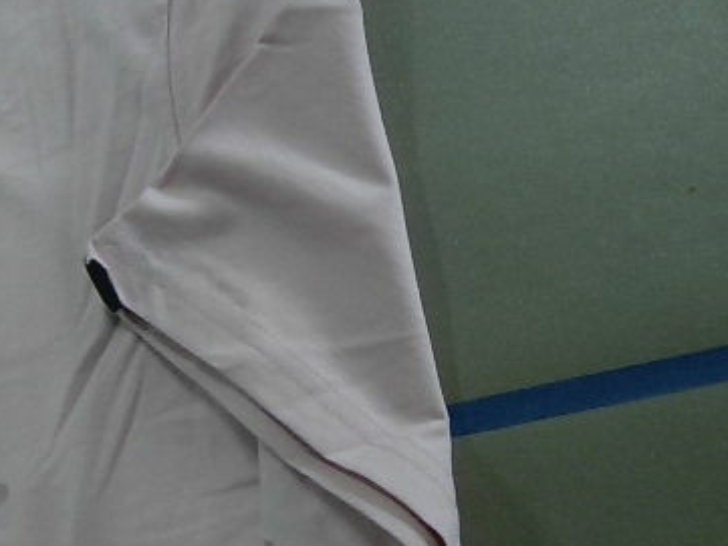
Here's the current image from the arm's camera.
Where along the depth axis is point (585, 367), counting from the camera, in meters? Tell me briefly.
Roughly 0.275 m.

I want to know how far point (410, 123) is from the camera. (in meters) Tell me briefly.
Maybe 0.304 m.

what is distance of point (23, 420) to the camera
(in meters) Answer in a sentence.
Point (23, 420) sits about 0.314 m away.

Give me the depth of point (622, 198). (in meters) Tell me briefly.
Around 0.283 m.

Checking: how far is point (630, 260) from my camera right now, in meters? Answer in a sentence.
The camera is 0.278 m from point (630, 260).

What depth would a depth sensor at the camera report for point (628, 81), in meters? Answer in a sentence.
Point (628, 81) sits about 0.289 m away.

